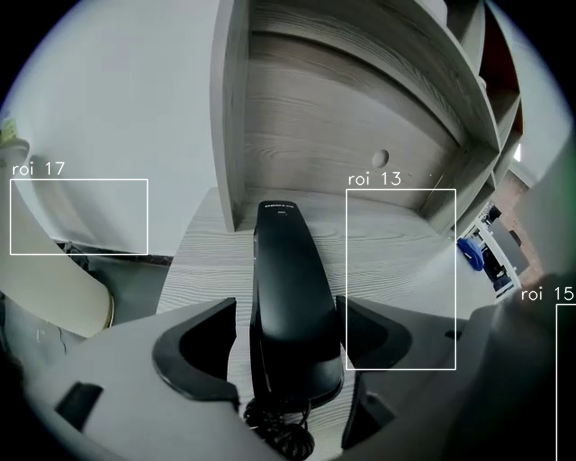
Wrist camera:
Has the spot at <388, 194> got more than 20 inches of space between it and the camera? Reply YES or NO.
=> NO
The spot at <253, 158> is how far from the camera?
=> around 9.0 inches
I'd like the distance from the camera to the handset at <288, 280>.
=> around 4.1 inches
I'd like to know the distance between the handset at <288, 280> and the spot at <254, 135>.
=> around 9.1 inches
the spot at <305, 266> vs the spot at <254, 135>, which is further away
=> the spot at <254, 135>
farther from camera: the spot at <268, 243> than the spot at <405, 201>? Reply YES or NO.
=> NO
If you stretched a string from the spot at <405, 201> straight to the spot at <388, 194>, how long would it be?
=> around 4.0 inches
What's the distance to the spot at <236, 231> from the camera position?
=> around 7.2 inches
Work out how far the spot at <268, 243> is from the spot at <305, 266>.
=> around 1.5 inches
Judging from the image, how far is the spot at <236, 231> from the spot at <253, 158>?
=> around 5.7 inches
